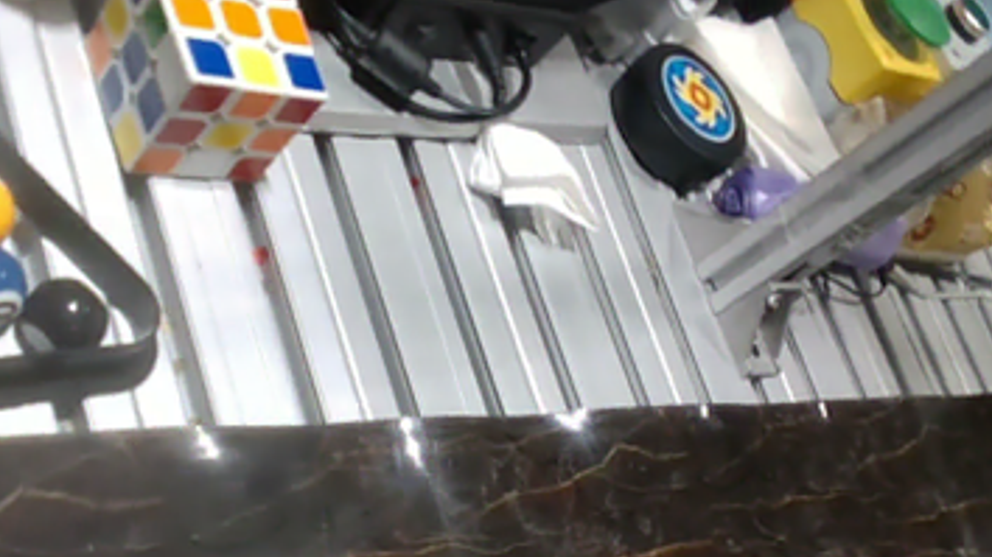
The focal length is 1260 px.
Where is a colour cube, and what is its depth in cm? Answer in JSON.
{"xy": [203, 54], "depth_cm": 41.5}
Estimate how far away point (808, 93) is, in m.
0.74
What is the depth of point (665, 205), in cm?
64.8
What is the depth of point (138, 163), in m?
0.44
